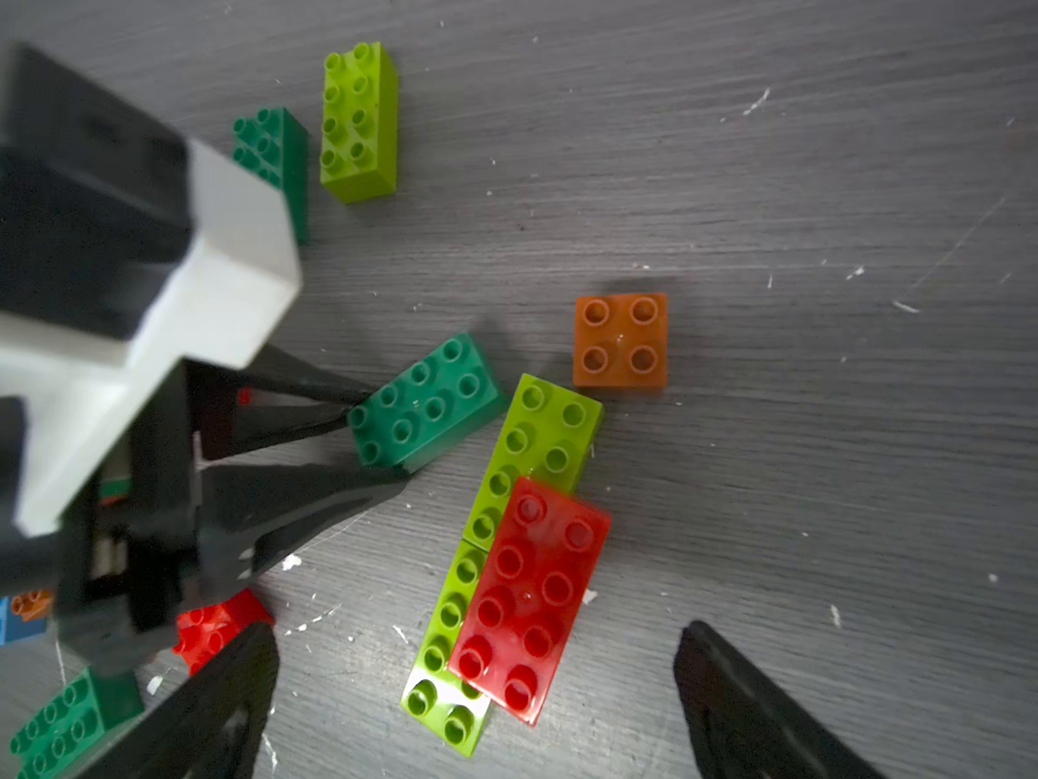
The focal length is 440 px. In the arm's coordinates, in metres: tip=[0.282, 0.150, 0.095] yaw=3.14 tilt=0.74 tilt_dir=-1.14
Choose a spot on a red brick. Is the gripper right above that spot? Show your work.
Red brick: pixel (531, 593)
Going straight down, the gripper lands at: (534, 597)
Error right in the image ~ -0.001 m
Error up in the image ~ 0.002 m
Image right, in the arm's axes = (cos(yaw), sin(yaw)) = (cos(3.14), sin(3.14)) = (-1.000, 0.002)
Image up, in the arm's axes = (-sin(yaw), cos(yaw)) = (-0.002, -1.000)
Move = error right * image right + error up * image up = -0.001 * (-1.000, 0.002) + 0.002 * (-0.002, -1.000) = (0.001, -0.002) m
Target = tip + move = (0.282, 0.150) + (0.001, -0.002) = (0.283, 0.148) m
Length of the move = sqrt(0.001**2 + (-0.002)**2) = 0.002 m
Lined up (within 0.02 m)? 0.002 < 0.02, so yes
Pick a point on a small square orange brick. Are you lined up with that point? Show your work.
Small square orange brick: pixel (621, 341)
Going straight down, the gripper lands at: (534, 597)
Error right in the image ~ 0.028 m
Error up in the image ~ 0.079 m
Image right, in the arm's axes = (cos(yaw), sin(yaw)) = (cos(3.14), sin(3.14)) = (-1.000, 0.002)
Image up, in the arm's axes = (-sin(yaw), cos(yaw)) = (-0.002, -1.000)
Move = error right * image right + error up * image up = 0.028 * (-1.000, 0.002) + 0.079 * (-0.002, -1.000) = (-0.028, -0.079) m
Target = tip + move = (0.282, 0.150) + (-0.028, -0.079) = (0.254, 0.071) m
Length of the move = sqrt((-0.028)**2 + (-0.079)**2) = 0.084 m
Lined up (within 0.02 m)? 0.084 >= 0.02, so no
